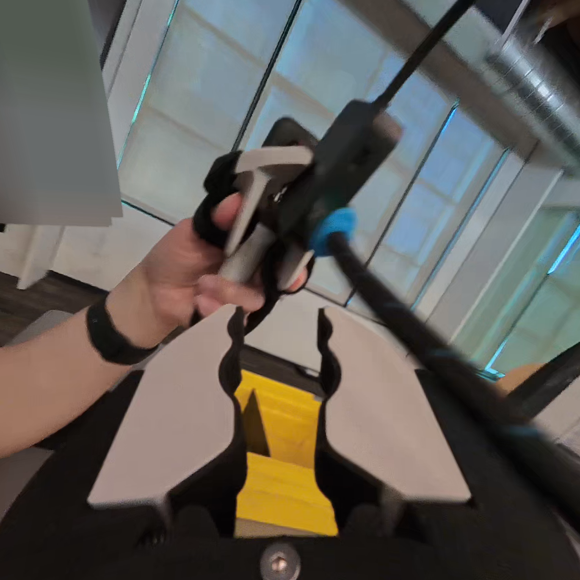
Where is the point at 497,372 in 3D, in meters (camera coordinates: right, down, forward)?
(2.592, 1.061, 4.204)

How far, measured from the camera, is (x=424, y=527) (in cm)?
5.4

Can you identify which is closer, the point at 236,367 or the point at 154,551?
the point at 154,551

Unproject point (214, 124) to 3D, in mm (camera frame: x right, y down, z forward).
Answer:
(-582, -1238, 2772)

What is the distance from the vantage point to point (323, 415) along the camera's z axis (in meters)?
0.077

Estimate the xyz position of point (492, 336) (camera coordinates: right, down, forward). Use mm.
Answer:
(2387, 581, 4025)

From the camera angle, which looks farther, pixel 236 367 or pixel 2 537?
pixel 236 367

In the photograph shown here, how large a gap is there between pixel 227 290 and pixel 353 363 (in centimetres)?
14.6

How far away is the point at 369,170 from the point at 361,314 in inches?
135.40

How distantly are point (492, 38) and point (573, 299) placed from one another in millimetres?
3431

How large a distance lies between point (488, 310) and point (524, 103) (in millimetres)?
1766

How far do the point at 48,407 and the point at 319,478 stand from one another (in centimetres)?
31.7

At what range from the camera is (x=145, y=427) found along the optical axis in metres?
0.073

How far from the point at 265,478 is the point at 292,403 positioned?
21.5 centimetres

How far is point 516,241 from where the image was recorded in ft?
10.385

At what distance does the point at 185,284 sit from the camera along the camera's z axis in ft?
0.839

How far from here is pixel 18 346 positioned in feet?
0.991

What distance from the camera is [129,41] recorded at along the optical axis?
2467mm

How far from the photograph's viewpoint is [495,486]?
6.1 centimetres

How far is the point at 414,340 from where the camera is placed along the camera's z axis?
0.292 ft

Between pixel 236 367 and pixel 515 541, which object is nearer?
pixel 515 541
